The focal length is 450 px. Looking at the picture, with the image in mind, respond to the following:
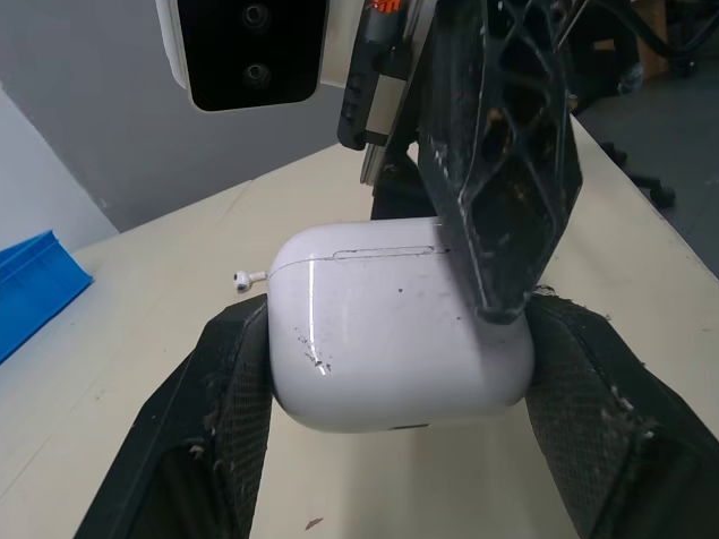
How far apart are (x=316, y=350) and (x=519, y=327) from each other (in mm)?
37

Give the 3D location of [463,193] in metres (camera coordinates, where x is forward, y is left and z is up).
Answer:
(0.079, -0.018, 0.013)

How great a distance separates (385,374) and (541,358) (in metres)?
0.029

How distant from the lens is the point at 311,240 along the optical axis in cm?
9.1

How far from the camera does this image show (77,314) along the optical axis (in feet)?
1.716

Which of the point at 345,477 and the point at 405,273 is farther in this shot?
the point at 345,477

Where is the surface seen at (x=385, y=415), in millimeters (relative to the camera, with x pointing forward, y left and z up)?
(79, -5, -26)

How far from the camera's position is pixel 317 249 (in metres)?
0.088

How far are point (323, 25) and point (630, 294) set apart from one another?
18.0 centimetres

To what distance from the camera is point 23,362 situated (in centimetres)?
46.7

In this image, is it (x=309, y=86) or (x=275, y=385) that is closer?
(x=275, y=385)

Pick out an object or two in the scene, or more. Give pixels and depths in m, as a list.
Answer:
- case (395, 328): 0.080 m

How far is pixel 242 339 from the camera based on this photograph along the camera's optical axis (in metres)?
0.076

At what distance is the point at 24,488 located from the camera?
0.275 m

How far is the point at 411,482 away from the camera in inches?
6.65

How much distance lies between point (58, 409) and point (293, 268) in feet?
1.175

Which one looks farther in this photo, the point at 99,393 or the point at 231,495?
the point at 99,393

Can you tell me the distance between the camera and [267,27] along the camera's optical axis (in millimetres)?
106
